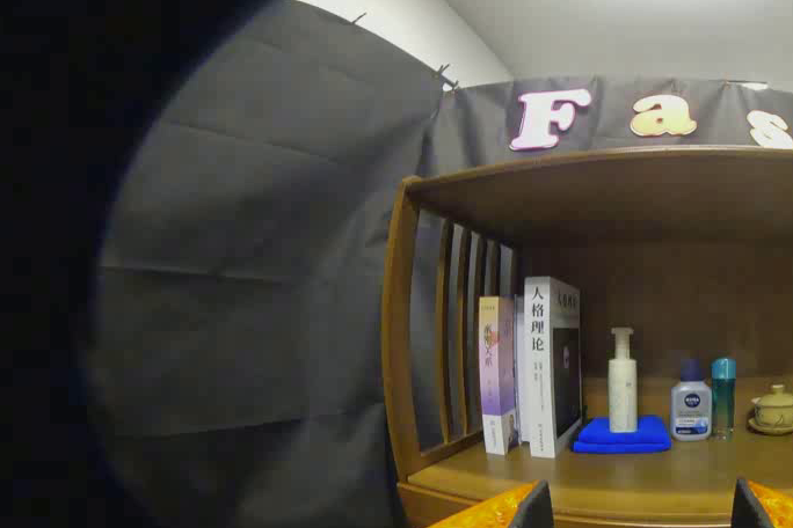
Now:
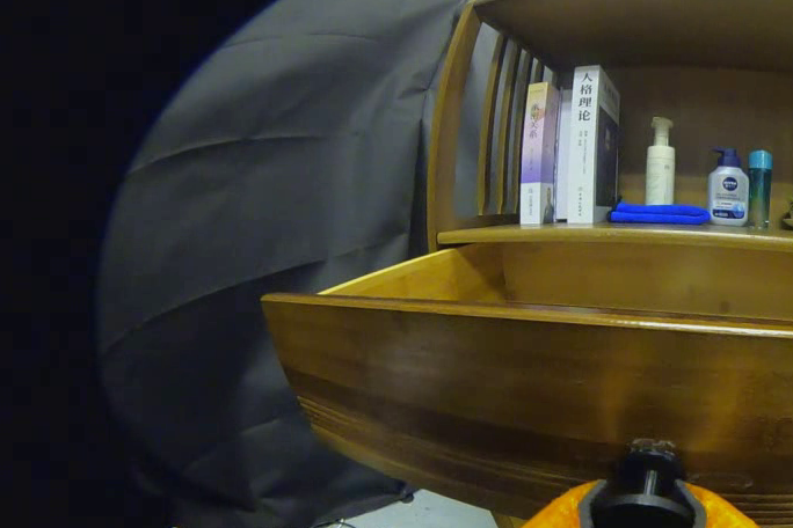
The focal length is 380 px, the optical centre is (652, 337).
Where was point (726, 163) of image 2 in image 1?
[687, 378]
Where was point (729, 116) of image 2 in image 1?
[693, 301]
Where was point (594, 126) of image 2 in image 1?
[548, 355]
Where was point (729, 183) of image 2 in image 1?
[691, 400]
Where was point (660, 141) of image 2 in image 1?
[621, 354]
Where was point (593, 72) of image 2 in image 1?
[543, 286]
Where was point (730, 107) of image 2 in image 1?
[694, 293]
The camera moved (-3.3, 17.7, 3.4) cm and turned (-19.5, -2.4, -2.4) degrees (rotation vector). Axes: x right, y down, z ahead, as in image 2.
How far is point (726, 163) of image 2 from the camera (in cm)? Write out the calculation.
Match in image 1: (687, 378)
Lens distortion: too large to triangulate
Depth by eye ≈ 50.4 cm
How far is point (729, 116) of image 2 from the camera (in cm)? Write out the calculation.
Match in image 1: (693, 301)
Lens distortion: too large to triangulate
Depth by eye ≈ 55.8 cm
